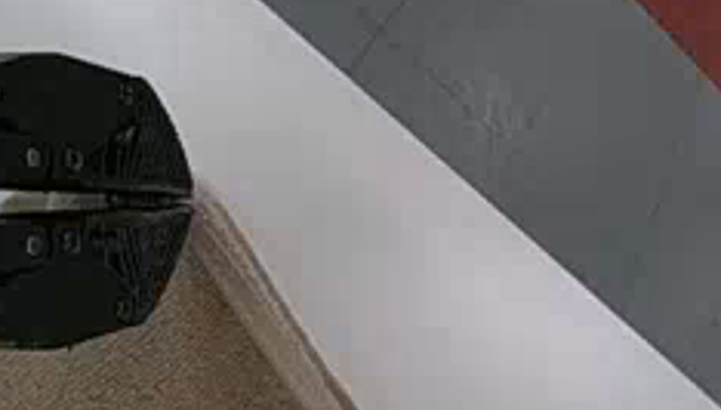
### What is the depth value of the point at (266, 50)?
approximately 12.9 in

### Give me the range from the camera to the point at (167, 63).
approximately 11.9 in

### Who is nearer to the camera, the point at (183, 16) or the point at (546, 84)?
the point at (183, 16)

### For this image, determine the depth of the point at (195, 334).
approximately 10.6 in

